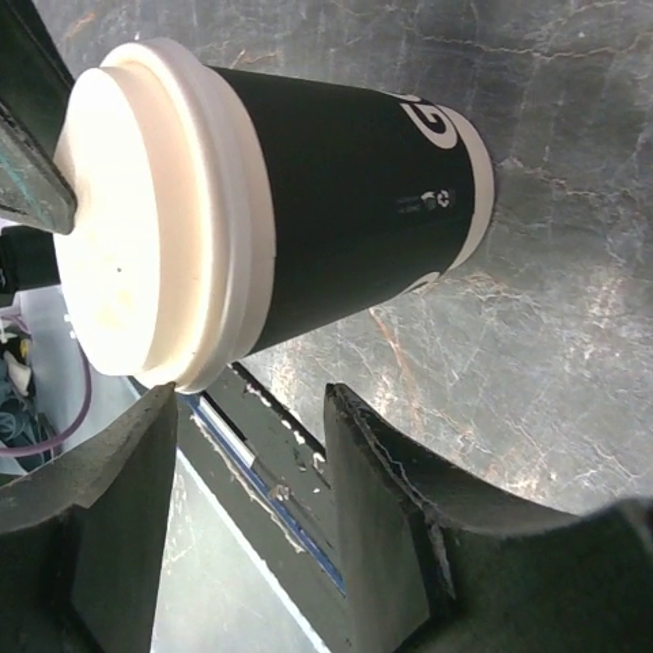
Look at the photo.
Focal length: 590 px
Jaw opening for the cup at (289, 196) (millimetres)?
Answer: 75mm
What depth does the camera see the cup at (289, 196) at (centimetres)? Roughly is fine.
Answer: 13cm
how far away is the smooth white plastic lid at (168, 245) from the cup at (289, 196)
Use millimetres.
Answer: 32mm
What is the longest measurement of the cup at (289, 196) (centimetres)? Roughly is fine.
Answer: 11cm
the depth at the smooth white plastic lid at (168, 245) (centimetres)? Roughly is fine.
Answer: 12cm
